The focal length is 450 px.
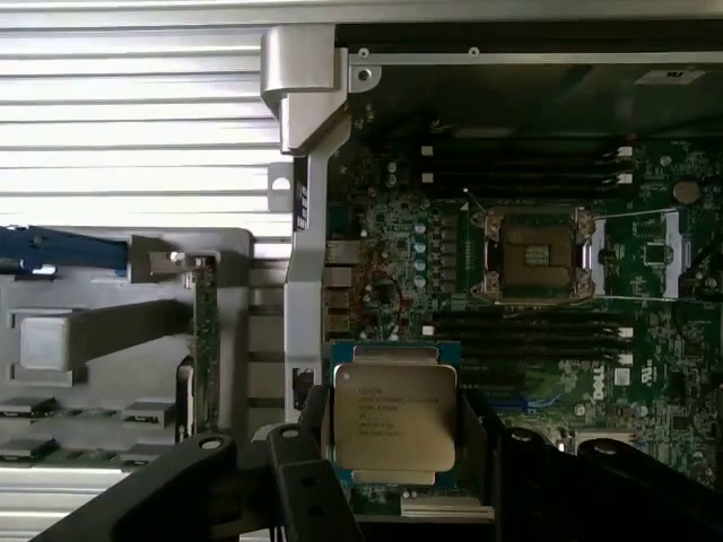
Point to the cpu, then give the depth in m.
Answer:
(393, 417), 0.138 m

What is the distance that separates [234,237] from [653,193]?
338 mm

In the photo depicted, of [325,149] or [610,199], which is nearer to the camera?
[325,149]

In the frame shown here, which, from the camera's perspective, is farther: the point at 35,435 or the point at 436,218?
the point at 35,435

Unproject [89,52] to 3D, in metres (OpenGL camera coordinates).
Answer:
(-0.235, 0.194, -0.381)

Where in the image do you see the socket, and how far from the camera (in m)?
[537, 253], 0.345 m

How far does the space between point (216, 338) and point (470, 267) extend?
20.6cm

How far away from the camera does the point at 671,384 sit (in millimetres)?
345

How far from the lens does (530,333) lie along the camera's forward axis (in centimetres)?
34.7

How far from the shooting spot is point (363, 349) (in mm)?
146

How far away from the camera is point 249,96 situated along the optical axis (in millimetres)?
374

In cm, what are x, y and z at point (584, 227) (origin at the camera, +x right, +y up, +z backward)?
(17.3, 3.8, -34.1)

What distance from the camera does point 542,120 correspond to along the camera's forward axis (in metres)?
0.311

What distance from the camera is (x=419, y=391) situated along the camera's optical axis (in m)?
0.138

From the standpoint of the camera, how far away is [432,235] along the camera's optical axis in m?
0.351

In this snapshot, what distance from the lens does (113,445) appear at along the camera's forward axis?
0.374m

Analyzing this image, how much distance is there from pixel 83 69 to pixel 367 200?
27.5cm

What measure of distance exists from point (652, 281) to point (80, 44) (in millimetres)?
515

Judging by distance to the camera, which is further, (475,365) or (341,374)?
(475,365)
